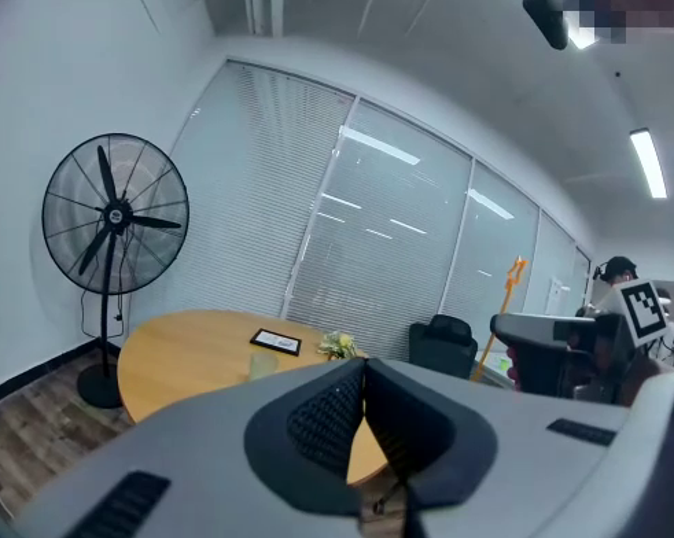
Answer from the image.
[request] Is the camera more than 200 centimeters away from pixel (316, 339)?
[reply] no
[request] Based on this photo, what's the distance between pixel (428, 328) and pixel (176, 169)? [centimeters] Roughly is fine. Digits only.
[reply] 179
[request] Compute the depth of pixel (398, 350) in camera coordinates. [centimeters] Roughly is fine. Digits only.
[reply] 142
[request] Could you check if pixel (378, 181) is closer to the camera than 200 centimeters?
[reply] yes
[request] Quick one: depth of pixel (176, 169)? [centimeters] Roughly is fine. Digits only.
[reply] 90
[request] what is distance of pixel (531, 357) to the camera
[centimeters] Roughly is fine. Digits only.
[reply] 16
